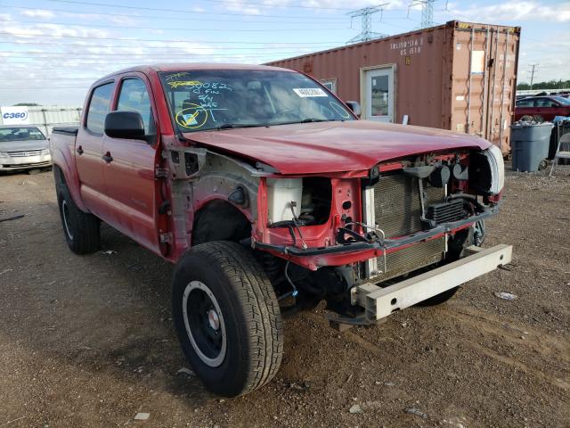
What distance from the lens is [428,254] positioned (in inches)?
119

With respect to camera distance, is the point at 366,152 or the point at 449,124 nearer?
the point at 366,152

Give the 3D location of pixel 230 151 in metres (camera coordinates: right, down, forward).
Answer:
(-0.30, -0.34, 2.60)

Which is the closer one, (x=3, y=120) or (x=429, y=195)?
(x=429, y=195)

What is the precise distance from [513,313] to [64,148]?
4953 millimetres

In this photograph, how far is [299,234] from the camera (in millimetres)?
2395

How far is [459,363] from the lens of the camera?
3096 millimetres

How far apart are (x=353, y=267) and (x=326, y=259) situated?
26 centimetres

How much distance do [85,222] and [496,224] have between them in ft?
16.9

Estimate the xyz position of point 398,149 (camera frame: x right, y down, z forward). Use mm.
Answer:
(606, -344, 2566)

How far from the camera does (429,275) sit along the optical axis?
2.70 meters

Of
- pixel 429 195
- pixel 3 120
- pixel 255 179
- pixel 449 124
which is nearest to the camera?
pixel 255 179

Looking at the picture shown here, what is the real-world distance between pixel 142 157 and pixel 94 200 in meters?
1.59

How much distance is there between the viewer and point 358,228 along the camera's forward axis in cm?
253

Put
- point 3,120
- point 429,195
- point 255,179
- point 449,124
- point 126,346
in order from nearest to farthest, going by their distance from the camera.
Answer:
1. point 255,179
2. point 429,195
3. point 126,346
4. point 449,124
5. point 3,120

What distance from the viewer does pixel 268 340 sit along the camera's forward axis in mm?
2523

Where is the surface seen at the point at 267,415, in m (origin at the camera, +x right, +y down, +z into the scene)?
(-0.10, 1.12, 2.67)

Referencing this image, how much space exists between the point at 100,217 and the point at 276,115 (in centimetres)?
228

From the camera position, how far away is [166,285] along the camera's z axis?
15.3 feet

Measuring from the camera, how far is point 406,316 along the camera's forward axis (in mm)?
3775

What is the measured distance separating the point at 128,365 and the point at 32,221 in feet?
18.5

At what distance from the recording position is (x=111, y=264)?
17.8 feet

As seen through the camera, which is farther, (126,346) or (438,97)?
(438,97)
